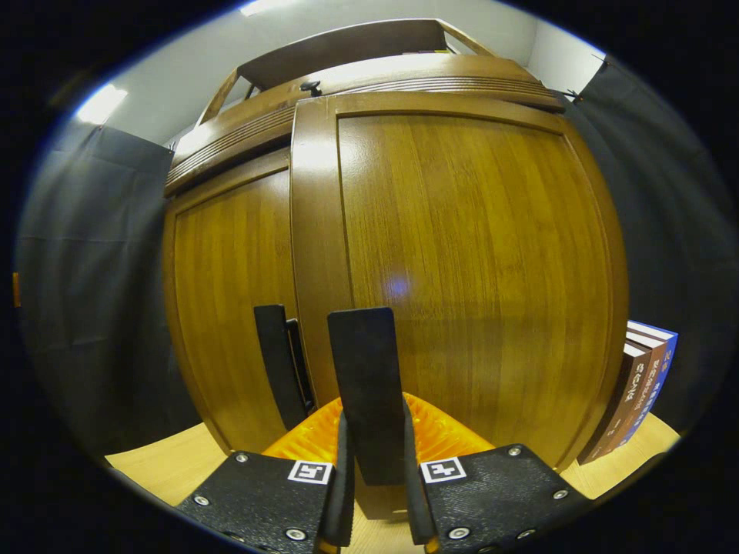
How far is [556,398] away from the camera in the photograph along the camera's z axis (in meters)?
0.165

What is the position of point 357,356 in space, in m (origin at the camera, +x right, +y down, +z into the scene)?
(-0.006, 0.043, 0.111)

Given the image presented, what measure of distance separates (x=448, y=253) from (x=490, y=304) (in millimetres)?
58

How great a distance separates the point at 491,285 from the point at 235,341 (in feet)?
0.919

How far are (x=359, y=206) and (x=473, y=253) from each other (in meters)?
0.099

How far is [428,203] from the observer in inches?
7.32

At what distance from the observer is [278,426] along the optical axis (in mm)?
246

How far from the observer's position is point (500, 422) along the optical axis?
17.1 centimetres

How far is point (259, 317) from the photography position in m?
0.196

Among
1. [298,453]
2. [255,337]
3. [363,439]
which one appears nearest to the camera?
[298,453]

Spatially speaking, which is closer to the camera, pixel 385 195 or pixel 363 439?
pixel 363 439

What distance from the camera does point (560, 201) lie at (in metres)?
0.176

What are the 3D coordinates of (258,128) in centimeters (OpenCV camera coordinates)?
(-14.6, -22.5, 24.6)

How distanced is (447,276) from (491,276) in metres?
0.037

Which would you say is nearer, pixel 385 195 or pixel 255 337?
pixel 385 195

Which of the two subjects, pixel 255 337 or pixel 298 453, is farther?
pixel 255 337

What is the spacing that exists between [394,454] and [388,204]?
19.5 cm

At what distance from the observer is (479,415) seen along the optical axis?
0.571ft

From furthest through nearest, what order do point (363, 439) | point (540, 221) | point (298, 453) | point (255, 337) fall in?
point (255, 337)
point (540, 221)
point (363, 439)
point (298, 453)

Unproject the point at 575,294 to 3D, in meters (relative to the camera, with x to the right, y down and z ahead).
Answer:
(0.192, 0.017, 0.170)

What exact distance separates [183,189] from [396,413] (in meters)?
0.430

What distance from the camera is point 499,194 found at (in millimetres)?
182

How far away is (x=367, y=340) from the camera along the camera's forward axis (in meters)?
0.111
